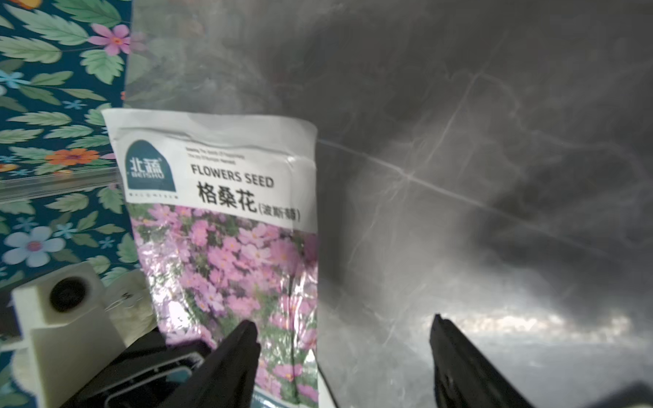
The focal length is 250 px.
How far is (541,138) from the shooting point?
0.280 feet

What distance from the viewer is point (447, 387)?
0.273 ft

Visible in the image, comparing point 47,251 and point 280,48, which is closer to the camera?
point 280,48

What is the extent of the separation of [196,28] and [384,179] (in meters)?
0.227

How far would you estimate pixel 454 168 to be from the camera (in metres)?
0.107

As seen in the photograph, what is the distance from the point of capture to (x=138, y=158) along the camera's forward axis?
4.94 inches

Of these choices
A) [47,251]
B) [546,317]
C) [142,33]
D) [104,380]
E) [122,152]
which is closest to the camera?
[546,317]

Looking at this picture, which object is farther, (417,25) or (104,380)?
(104,380)

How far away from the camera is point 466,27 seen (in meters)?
0.092

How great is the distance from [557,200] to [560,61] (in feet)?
0.145

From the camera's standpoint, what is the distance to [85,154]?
1.929 feet

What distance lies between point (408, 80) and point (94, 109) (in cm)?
60.9

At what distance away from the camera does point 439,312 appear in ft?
0.426

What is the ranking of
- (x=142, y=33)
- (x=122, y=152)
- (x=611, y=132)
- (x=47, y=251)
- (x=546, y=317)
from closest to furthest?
(x=611, y=132) < (x=546, y=317) < (x=122, y=152) < (x=142, y=33) < (x=47, y=251)

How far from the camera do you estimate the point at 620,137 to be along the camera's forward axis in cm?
7.3

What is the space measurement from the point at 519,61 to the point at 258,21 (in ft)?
0.524

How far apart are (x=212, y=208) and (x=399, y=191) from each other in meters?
0.094

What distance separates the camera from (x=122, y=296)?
1.608 ft

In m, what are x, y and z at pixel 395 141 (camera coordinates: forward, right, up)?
(0.122, 0.035, 0.029)

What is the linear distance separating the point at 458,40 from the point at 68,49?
514 mm

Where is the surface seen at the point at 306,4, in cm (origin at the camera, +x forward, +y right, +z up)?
(13.9, -1.2, 10.7)

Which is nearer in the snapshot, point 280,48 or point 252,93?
point 280,48

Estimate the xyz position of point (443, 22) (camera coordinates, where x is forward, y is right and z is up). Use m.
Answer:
(0.096, 0.048, 0.069)
